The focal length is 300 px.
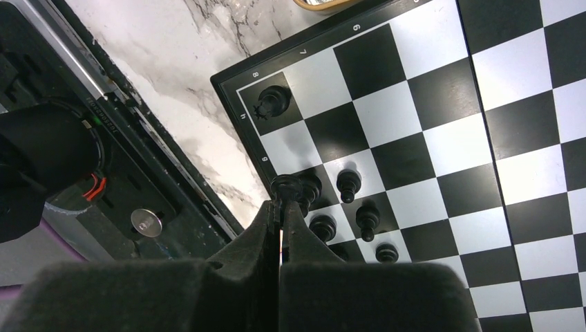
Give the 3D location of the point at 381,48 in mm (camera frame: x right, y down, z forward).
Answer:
(46, -64, 160)

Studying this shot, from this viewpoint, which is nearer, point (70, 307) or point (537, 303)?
point (70, 307)

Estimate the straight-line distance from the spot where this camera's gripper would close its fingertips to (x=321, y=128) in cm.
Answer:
6.0

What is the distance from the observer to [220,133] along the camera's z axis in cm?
22.1

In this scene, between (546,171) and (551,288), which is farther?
(551,288)

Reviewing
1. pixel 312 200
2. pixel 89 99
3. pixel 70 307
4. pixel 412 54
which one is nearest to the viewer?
pixel 70 307

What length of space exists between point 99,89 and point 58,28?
49mm

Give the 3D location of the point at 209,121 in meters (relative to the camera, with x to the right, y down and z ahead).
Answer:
(-0.062, -0.034, 0.218)

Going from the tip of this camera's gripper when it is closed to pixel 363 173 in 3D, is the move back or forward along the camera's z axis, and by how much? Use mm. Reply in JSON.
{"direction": "forward", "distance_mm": 44}

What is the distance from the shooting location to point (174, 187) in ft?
0.824

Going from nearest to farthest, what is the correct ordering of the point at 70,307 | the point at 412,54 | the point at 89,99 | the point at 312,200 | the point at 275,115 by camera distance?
the point at 70,307 < the point at 412,54 < the point at 275,115 < the point at 312,200 < the point at 89,99

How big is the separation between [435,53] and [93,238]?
33.5cm

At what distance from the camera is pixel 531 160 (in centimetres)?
16.8

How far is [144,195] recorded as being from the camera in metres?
0.255

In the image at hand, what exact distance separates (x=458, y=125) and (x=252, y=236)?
0.137m

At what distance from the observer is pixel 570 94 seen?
15.1cm

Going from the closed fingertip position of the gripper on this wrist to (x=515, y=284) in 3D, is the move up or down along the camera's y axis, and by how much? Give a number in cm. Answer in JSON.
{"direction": "down", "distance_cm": 6.2}

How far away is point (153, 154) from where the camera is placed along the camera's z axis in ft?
0.800

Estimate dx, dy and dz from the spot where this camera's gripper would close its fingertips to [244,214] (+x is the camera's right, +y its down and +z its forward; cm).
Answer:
(-3.6, 2.0, 9.9)

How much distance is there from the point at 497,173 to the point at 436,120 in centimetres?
5.0

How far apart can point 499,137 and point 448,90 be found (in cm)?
4.0

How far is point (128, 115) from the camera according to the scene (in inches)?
9.43

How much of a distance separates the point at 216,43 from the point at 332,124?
0.091 m

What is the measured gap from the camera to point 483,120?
164 millimetres

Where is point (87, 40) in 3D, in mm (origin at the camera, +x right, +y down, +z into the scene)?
(-150, -92, 214)

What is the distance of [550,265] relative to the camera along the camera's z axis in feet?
0.635

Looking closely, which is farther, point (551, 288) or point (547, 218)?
point (551, 288)
